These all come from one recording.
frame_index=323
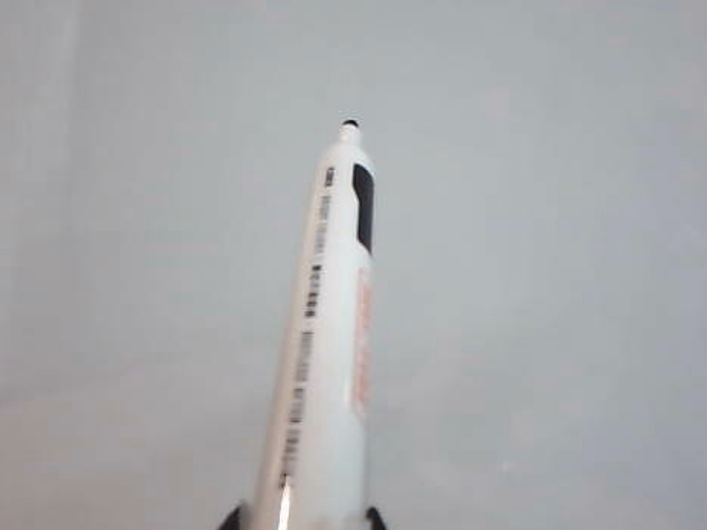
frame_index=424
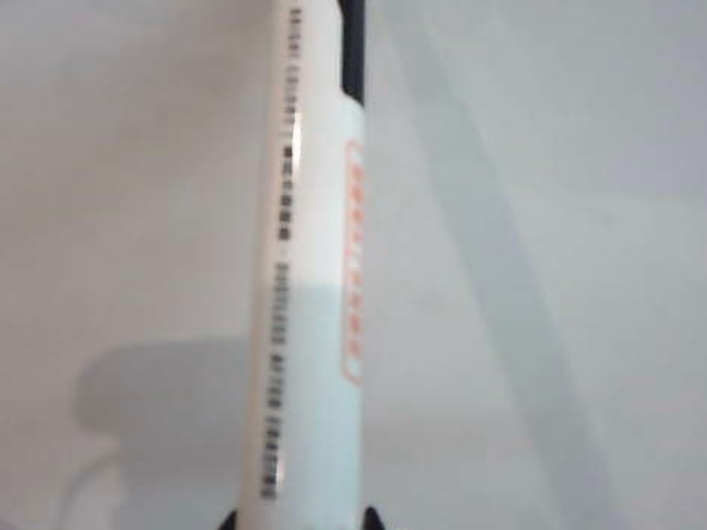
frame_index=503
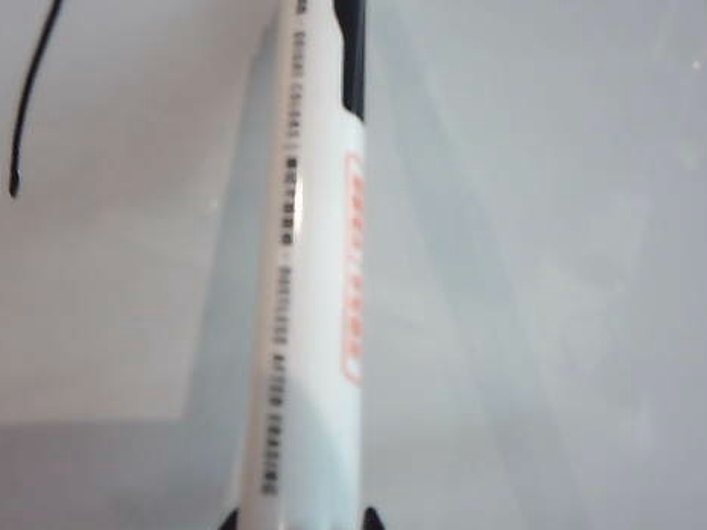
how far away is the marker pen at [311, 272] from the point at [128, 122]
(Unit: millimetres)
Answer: ~86 millimetres
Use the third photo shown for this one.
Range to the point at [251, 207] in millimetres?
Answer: ~162 millimetres
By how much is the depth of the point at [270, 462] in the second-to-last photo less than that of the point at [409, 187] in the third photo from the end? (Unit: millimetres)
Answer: 214 millimetres
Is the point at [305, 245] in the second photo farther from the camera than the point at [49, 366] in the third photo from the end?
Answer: no
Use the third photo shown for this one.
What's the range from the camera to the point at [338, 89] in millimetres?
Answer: ~106 millimetres
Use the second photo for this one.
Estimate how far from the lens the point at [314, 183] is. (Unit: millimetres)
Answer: ~98 millimetres
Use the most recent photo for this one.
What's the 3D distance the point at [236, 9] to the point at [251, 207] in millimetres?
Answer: ~43 millimetres
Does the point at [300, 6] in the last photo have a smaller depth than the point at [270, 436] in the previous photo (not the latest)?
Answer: no
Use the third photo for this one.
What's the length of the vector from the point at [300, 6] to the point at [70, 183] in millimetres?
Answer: ~83 millimetres
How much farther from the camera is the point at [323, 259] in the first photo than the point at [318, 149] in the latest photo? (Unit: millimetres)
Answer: 29 millimetres
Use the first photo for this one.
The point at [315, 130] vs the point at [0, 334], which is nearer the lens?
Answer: the point at [315, 130]
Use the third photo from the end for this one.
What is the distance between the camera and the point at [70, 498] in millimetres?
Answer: ~461 millimetres
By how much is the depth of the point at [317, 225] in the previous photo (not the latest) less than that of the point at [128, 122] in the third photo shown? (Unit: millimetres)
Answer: 63 millimetres
